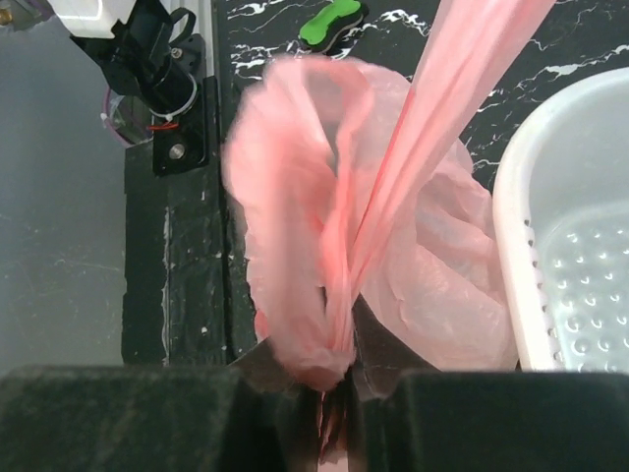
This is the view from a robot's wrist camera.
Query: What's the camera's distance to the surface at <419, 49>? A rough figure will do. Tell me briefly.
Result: Approximately 46 centimeters.
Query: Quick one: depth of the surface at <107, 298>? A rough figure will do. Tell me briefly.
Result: 48 centimeters, roughly.
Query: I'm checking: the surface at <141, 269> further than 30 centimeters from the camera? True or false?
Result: true
